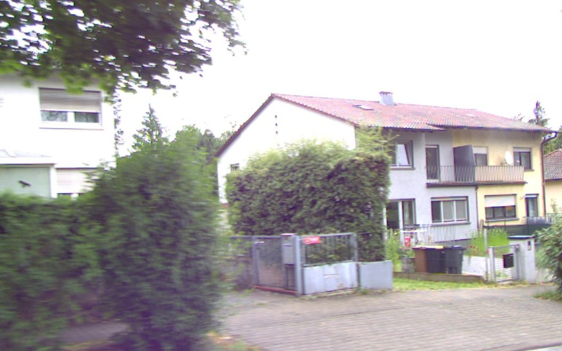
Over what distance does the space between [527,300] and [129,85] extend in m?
8.17

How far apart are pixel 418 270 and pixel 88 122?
11444 mm

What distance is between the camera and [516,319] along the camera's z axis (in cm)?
908

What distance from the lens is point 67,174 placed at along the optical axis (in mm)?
18324

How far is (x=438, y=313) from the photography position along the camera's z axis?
30.4 ft

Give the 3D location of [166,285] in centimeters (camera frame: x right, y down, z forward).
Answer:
(-123, 113, 594)

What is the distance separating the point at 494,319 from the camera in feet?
29.6

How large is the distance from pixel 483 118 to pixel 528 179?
5.97m

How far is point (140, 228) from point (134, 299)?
767 mm

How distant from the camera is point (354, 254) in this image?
12.1m

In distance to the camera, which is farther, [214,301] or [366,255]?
[366,255]

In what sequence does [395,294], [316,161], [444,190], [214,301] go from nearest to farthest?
[214,301]
[395,294]
[316,161]
[444,190]

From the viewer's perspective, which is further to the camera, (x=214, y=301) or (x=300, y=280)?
(x=300, y=280)

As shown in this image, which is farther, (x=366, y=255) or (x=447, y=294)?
(x=366, y=255)

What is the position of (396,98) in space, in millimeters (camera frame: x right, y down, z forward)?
(7450, -4799, 38212)

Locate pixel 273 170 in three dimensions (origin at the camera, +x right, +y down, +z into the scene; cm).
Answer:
(-21, -11, 1417)

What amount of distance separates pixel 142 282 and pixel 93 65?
3.60 metres

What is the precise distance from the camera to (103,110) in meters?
19.1

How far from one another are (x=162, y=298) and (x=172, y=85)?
10.2ft

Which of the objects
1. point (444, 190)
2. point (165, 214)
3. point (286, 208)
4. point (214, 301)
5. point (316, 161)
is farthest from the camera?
point (444, 190)

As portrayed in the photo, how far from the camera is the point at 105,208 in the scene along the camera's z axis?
6.35m

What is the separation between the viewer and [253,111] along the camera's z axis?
3442cm

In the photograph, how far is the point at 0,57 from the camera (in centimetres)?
793
